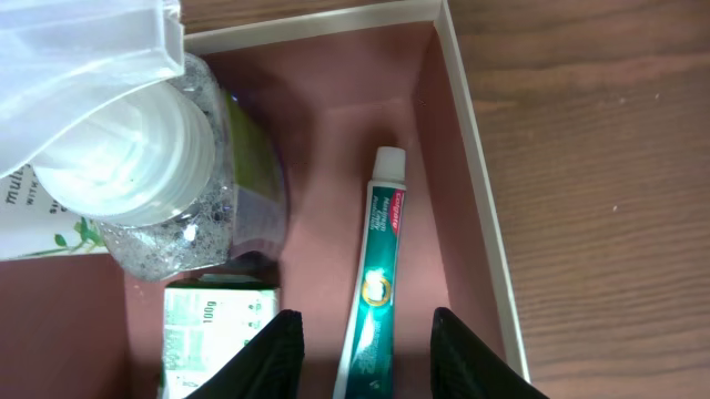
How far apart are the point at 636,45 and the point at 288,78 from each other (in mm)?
215

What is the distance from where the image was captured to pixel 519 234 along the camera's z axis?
0.209m

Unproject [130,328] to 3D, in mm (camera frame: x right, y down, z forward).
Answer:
(-132, 75, 207)

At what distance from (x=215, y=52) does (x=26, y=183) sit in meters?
0.079

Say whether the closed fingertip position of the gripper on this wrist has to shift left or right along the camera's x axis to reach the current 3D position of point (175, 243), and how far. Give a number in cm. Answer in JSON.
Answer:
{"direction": "left", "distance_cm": 5.5}

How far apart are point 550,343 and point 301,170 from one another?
174 millimetres

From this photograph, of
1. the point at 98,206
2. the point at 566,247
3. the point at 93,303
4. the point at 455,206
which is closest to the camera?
the point at 98,206

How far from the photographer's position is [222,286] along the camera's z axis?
0.183 m

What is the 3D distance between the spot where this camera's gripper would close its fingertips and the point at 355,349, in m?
0.104

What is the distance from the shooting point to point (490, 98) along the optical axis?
0.721ft

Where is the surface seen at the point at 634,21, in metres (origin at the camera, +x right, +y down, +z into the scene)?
(0.173, -0.112, 0.224)

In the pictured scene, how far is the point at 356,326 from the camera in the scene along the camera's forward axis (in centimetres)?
19.1

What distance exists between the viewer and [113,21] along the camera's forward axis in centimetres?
5.6

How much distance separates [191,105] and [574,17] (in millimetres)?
237

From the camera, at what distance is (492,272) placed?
0.407ft

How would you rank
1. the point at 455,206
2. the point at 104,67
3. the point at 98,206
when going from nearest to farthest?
1. the point at 104,67
2. the point at 98,206
3. the point at 455,206

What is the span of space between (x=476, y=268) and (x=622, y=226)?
12.9cm

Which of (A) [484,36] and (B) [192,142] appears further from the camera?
(A) [484,36]

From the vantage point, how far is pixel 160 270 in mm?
113

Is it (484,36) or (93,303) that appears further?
(484,36)

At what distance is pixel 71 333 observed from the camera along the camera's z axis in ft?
0.561

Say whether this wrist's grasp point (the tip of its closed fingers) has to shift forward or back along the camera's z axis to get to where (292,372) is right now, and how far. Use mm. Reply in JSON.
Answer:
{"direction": "back", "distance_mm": 18}

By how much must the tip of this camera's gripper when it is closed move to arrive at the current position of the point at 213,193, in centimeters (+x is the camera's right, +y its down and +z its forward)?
(-4.4, -3.6, 1.8)

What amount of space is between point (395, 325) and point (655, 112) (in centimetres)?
20.2

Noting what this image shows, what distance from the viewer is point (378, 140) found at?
21.5 cm

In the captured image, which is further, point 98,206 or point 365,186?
point 365,186

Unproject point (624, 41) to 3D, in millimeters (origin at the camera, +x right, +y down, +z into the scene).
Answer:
(166, -99, 222)
